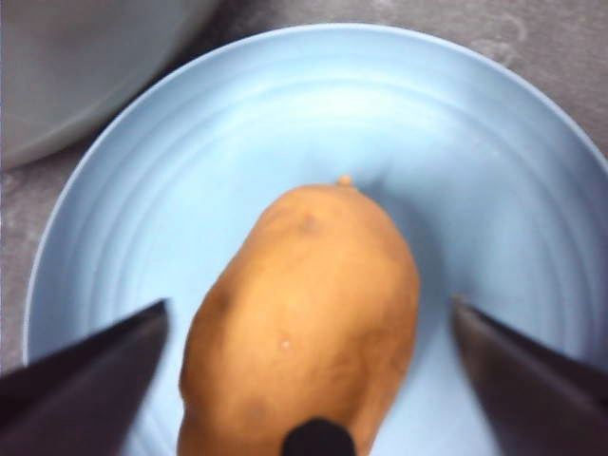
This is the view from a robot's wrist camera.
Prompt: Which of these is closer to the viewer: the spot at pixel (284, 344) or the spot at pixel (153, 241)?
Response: the spot at pixel (284, 344)

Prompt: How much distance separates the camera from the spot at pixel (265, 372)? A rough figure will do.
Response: approximately 101 millimetres

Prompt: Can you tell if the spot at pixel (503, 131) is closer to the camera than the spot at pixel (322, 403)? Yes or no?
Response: no

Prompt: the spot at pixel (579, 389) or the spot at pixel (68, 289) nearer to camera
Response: the spot at pixel (579, 389)

